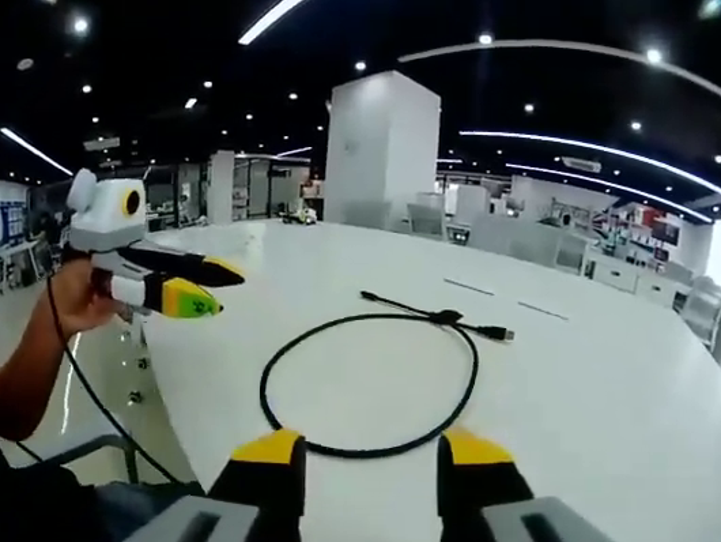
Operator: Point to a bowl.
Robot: I can't tell, because I don't see any bowl.
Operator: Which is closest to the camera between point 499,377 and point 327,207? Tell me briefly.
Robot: I'd say point 499,377.
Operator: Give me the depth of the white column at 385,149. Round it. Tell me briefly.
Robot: I'd say 2.9 meters.
